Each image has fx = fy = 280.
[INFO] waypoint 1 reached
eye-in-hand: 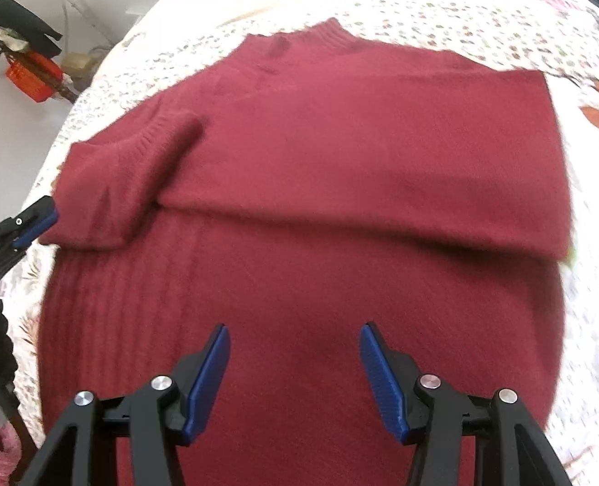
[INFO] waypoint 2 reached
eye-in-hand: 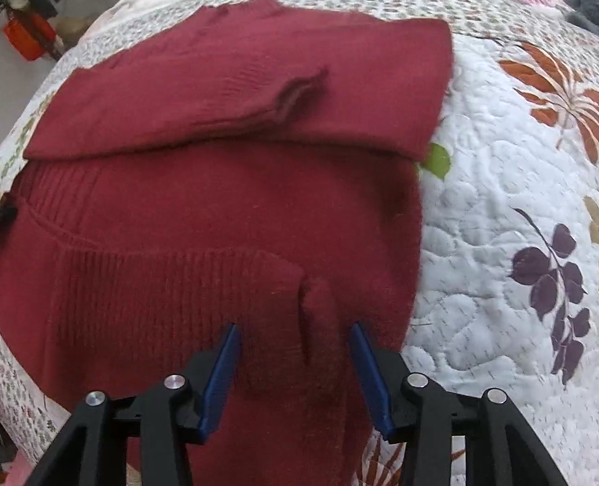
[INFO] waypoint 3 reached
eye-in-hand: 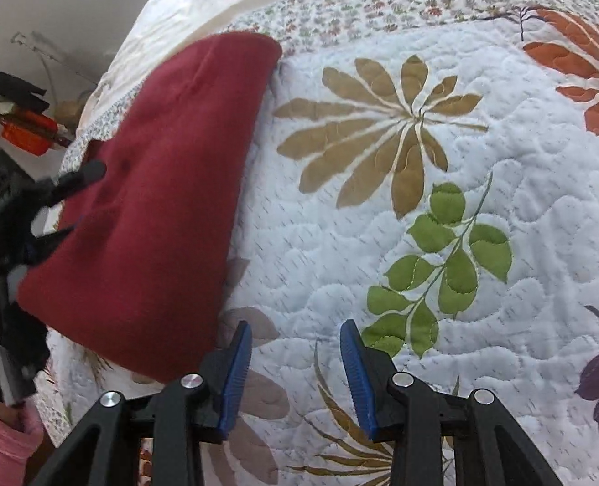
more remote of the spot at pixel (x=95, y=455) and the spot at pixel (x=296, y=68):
spot at pixel (x=296, y=68)
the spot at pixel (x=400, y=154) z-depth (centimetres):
15
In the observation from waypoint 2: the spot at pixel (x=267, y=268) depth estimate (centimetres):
13
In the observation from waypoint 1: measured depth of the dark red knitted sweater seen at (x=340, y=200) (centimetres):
17
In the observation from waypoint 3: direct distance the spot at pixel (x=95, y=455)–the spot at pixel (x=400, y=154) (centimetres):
19
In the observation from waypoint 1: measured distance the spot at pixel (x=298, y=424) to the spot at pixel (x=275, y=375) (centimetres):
3
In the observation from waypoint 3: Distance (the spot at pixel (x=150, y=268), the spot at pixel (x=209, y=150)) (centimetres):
8
